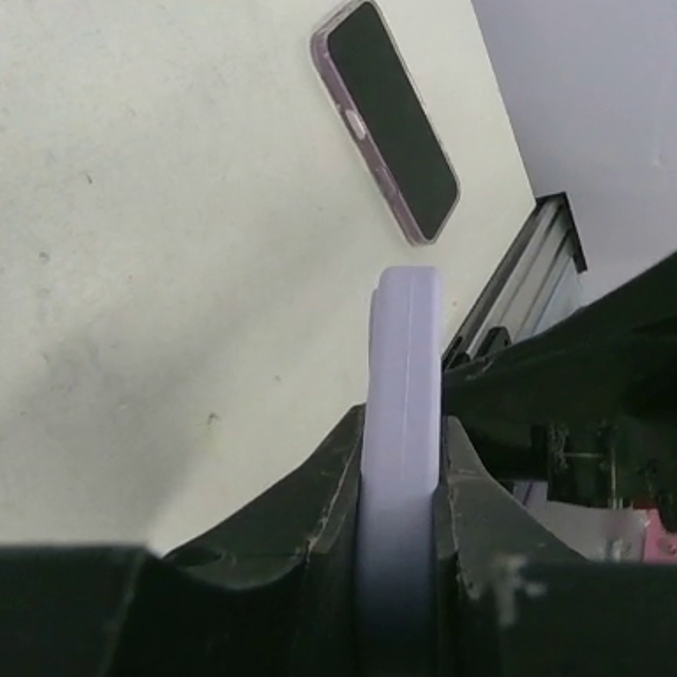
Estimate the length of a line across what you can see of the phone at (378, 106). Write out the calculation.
Real size ≈ 15.1 cm
Edges: (336, 13), (438, 236)
Size in pixels = √((438 − 336)² + (236 − 13)²) = 245 px
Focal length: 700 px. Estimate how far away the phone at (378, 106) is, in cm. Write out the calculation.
Depth = focal length × real size ÷ size in pixels = 700 × 15.1 ÷ 245 = 43.1 cm
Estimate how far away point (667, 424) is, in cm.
20.2
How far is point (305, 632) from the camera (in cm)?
6.5
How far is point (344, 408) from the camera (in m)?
0.399
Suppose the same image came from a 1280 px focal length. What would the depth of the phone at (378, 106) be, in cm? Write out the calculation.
Depth = focal length × real size ÷ size in pixels = 1280 × 15.1 ÷ 245 = 78.9 cm
